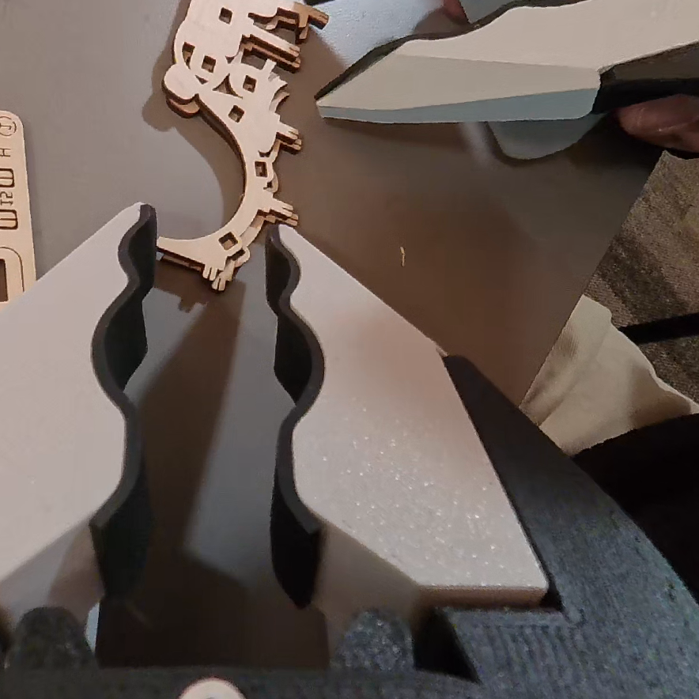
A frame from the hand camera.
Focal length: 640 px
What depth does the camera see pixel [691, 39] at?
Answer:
approximately 14.3 cm
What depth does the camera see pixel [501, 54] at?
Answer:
approximately 14.8 cm
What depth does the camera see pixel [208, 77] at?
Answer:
approximately 15.5 cm
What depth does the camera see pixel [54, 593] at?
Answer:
approximately 6.4 cm
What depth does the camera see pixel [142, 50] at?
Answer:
approximately 15.0 cm
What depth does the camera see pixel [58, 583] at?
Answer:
approximately 6.4 cm
